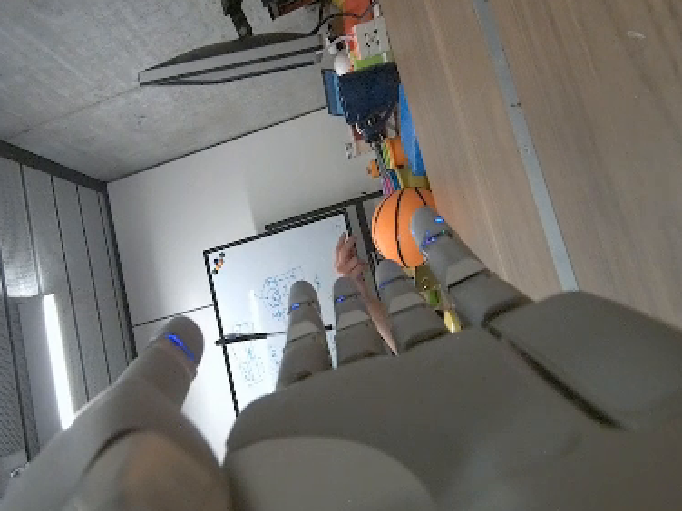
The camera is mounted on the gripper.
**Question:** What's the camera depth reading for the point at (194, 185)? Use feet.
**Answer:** about 7.7 ft

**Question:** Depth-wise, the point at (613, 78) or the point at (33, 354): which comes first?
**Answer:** the point at (613, 78)

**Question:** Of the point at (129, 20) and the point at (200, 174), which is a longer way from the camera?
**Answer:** the point at (200, 174)

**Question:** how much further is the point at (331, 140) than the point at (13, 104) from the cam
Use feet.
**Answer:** about 3.2 ft

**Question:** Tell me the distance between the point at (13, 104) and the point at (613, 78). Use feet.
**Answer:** about 6.4 ft

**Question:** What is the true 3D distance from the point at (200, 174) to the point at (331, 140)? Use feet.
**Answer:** about 2.7 ft

